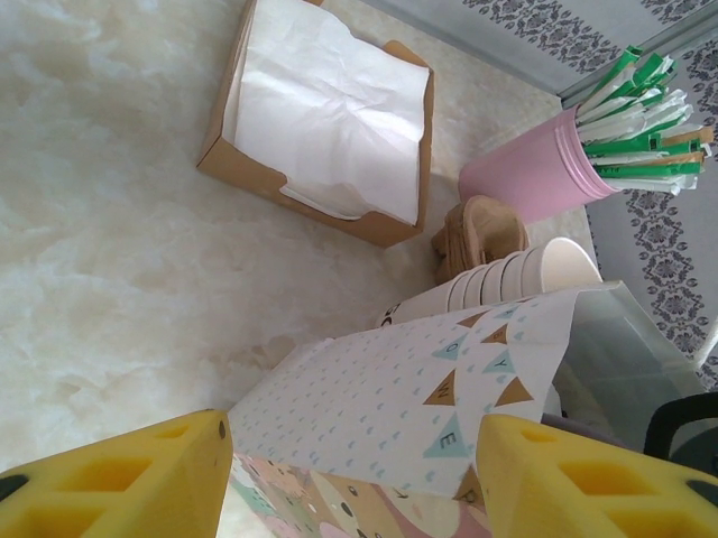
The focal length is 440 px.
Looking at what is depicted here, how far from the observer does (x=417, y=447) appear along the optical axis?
151 millimetres

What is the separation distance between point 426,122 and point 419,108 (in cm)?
1.9

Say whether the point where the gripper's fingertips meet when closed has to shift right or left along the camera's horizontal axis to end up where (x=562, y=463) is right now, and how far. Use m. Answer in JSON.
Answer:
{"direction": "right", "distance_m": 0.033}

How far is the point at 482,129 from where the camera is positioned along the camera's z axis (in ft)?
2.063

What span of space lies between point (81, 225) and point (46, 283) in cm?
4.6

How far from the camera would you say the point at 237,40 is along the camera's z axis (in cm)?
39.3

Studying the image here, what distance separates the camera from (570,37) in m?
0.701

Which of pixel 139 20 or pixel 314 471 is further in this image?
pixel 139 20

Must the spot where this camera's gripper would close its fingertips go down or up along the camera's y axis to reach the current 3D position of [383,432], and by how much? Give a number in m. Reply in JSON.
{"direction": "down", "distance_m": 0.028}

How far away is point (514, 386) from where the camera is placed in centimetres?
14.5

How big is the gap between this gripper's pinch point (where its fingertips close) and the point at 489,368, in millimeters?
85

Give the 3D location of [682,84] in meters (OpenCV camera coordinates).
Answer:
(0.533, -0.303, 0.702)

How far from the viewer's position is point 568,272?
318 millimetres

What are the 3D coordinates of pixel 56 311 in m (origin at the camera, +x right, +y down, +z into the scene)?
(-0.195, 0.025, 0.290)

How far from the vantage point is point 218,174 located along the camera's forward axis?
370 mm

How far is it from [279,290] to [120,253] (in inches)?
5.05

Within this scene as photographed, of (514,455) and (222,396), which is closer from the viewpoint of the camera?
(514,455)

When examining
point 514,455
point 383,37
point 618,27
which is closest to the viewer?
point 514,455

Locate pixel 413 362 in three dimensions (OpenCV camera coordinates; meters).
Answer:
(0.029, 0.042, 0.206)

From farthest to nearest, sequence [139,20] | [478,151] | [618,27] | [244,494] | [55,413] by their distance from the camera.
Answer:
[618,27], [478,151], [139,20], [244,494], [55,413]

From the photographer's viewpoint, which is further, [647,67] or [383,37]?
[383,37]

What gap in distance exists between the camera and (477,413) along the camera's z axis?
146 millimetres

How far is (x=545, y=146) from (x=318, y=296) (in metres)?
0.292

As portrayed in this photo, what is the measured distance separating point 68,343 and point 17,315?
0.034 metres

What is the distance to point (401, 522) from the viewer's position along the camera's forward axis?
15.2cm

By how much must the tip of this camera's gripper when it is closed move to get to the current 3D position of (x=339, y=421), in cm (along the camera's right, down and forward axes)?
(-0.6, 3.5, 11.1)

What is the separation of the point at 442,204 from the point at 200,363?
0.340 meters
